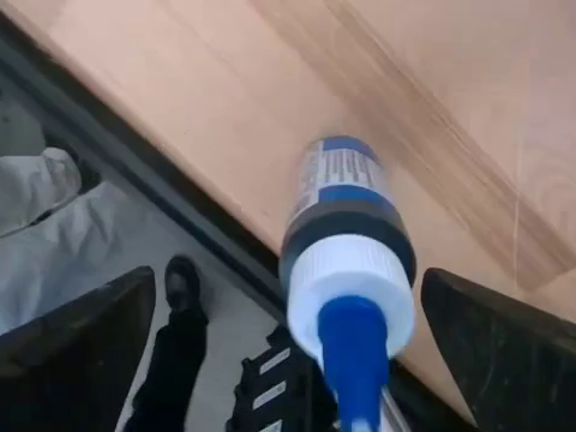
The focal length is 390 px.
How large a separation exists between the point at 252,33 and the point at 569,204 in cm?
14.8

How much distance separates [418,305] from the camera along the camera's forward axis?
0.20 meters

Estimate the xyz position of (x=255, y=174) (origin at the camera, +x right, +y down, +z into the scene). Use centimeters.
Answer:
(-1.5, -1.9, 17.5)

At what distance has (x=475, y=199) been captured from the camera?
0.17m

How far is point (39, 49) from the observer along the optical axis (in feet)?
0.51

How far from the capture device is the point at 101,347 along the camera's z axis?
0.207 feet

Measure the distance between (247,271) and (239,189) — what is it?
43mm

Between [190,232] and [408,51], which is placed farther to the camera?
[190,232]

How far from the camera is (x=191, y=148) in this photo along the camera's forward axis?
0.17 metres

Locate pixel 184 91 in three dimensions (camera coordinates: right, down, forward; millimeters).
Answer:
(-44, -52, 160)

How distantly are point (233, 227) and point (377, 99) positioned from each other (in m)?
0.09

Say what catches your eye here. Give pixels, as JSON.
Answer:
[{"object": "blue bottle", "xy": [342, 240]}]

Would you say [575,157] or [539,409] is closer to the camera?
[539,409]

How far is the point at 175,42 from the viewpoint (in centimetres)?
15.1

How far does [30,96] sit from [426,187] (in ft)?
0.57

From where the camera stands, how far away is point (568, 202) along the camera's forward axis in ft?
0.56

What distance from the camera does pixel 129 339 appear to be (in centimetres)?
7.5
